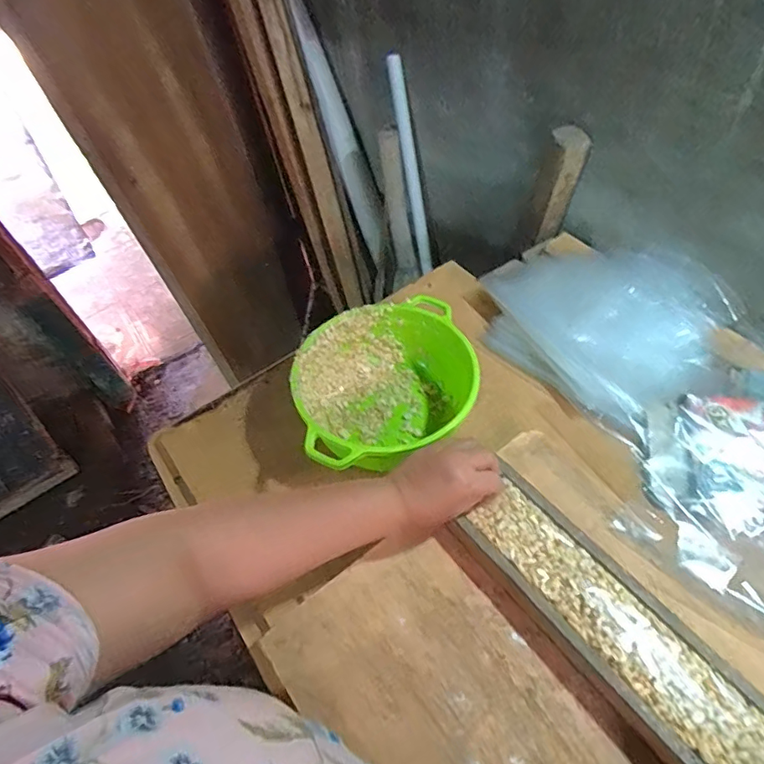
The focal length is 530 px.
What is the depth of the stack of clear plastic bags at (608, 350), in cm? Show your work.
Endpoints: (492, 321), (733, 321)
True size: about 33.7 cm
Size in the image = 733 - 492 = 241 px
Distance from the camera = focal length * true size / size in the image = 530 * 33.7 / 241 = 74.1 cm
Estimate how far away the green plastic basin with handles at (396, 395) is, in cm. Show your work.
Endpoints: (289, 381), (481, 381)
True size: about 23.1 cm
Size in the image = 481 - 289 = 192 px
Distance from the camera = focal length * true size / size in the image = 530 * 23.1 / 192 = 63.8 cm
